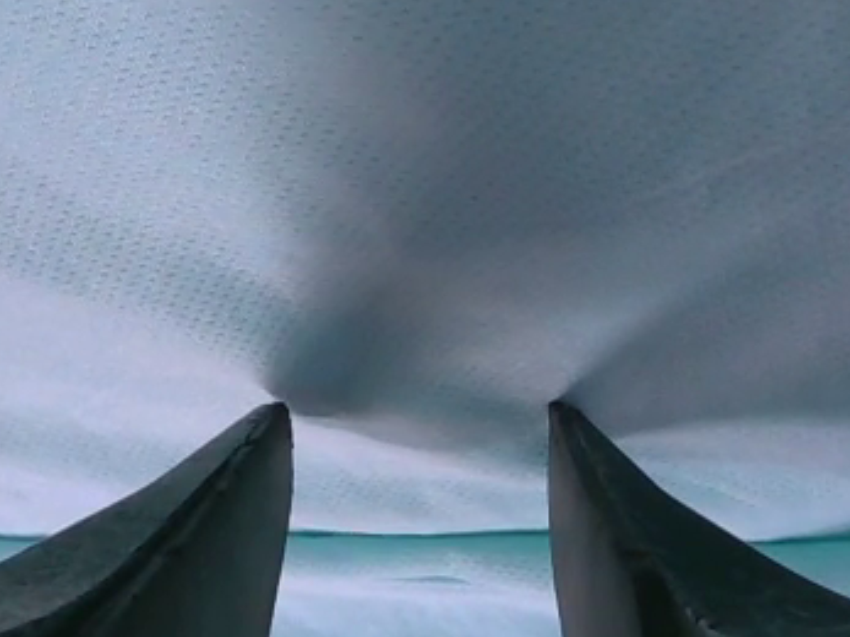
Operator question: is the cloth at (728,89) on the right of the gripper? Yes
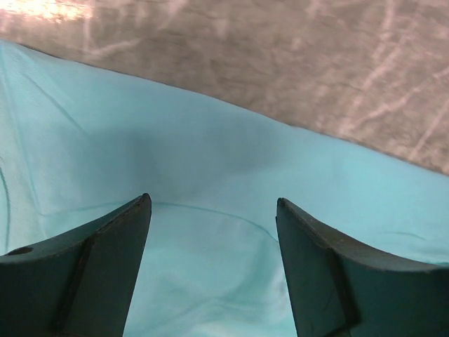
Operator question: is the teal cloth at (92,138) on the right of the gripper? No
